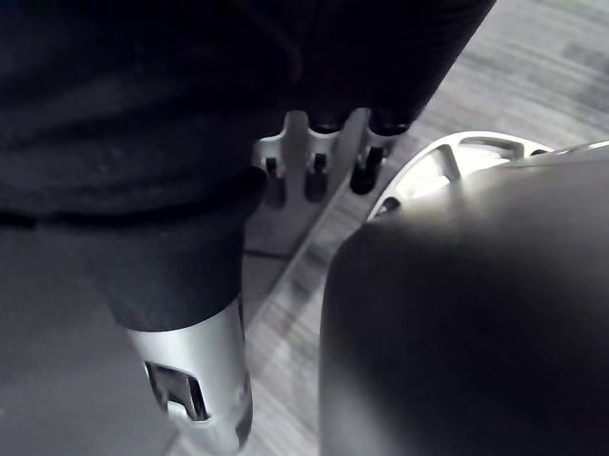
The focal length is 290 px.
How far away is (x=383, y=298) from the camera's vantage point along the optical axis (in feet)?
0.300

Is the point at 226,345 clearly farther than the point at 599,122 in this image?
No

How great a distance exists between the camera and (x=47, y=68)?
33mm

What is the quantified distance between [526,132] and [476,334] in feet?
1.994

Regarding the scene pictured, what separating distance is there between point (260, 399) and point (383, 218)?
0.613m

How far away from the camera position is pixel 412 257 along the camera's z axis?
9.8 cm

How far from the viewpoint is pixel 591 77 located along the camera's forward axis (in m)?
0.471

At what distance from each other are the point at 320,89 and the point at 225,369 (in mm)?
79

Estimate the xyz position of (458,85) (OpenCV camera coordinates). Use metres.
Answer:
(0.310, -0.292, 0.547)

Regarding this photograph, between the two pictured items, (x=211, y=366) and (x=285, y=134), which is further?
(x=285, y=134)

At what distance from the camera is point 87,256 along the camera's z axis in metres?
0.052

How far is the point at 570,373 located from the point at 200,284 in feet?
0.273

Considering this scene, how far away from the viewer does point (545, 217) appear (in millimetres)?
76

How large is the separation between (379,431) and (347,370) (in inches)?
0.74

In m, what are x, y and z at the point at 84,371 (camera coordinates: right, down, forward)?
(-0.089, 0.056, 0.121)

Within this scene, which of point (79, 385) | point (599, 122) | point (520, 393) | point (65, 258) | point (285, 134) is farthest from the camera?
point (599, 122)

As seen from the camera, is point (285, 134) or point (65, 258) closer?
point (65, 258)

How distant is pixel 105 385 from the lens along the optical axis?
13.3 centimetres

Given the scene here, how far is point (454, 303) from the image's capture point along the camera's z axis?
68 mm

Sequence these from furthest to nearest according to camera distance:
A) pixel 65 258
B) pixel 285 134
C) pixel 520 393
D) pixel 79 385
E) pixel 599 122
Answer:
pixel 599 122, pixel 285 134, pixel 79 385, pixel 65 258, pixel 520 393

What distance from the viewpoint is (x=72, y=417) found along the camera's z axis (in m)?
0.132

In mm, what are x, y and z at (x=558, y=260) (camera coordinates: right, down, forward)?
(56, 5, 61)

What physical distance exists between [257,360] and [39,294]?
0.609 metres
